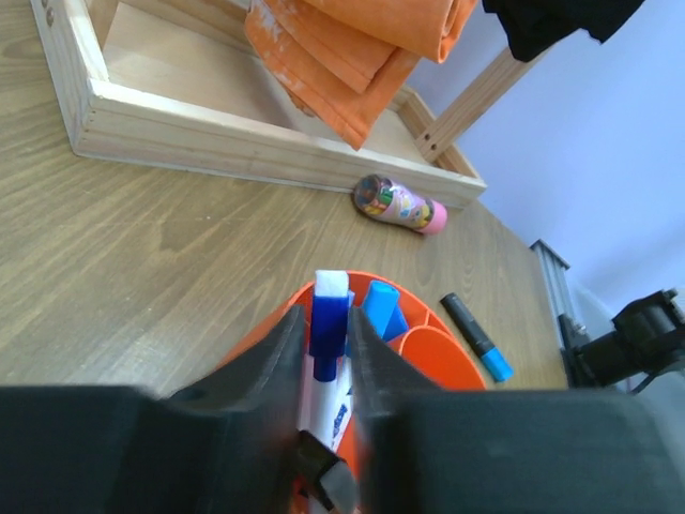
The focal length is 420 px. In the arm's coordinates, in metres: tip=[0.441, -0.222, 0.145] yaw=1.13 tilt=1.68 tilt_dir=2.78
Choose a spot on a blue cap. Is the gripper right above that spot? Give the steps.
Blue cap: at (330, 311)
Where the gripper would land: (327, 314)
Error right in the picture ≈ -0.001 m
Error up in the picture ≈ -0.002 m
Picture right, in the arm's axes = (cos(yaw), sin(yaw)) = (cos(1.13), sin(1.13)) = (0.427, 0.904)
Picture up, in the arm's axes = (-sin(yaw), cos(yaw)) = (-0.904, 0.427)
Move = error right × picture right + error up × picture up = -0.001 × (0.427, 0.904) + (-0.002) × (-0.904, 0.427) = (0.001, -0.002) m
Goal = tip + move = (0.441, -0.222) + (0.001, -0.002) = (0.442, -0.224) m
Length of the move = √(0.001² + (-0.002)²) = 0.002 m
Lined up (within 0.02 m)? 0.002 < 0.02, so yes
